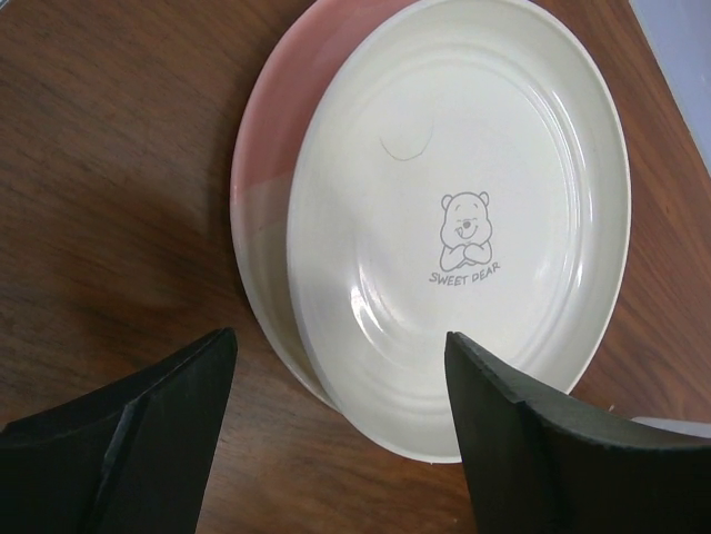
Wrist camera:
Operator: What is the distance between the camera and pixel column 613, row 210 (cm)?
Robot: Roughly 23.5 centimetres.
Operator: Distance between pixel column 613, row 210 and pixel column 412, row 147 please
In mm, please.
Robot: Looks like 128 millimetres.
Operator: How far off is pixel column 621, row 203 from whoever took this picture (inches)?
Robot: It's about 9.1 inches away.
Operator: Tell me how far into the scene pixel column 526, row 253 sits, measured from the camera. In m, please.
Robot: 0.229 metres, roughly.
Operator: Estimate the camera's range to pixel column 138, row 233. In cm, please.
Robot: Roughly 14.8 centimetres.
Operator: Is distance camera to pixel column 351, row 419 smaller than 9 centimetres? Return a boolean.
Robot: False
